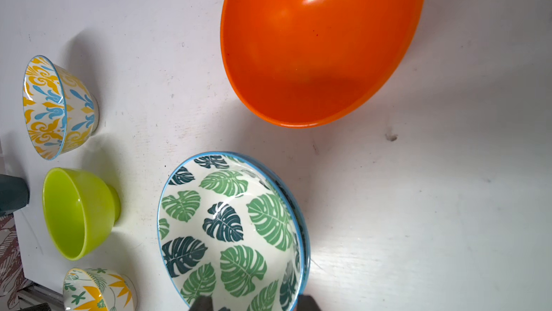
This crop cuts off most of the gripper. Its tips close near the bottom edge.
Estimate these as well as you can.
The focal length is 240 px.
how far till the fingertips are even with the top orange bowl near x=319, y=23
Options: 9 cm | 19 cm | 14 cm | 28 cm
14 cm
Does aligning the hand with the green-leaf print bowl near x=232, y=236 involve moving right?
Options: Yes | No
No
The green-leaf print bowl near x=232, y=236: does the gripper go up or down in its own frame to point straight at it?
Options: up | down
down
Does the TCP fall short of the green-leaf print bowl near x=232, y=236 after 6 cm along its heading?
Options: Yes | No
Yes
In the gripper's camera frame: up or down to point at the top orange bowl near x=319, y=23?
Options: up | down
up
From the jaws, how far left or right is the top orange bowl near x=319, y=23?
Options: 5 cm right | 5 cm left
5 cm right
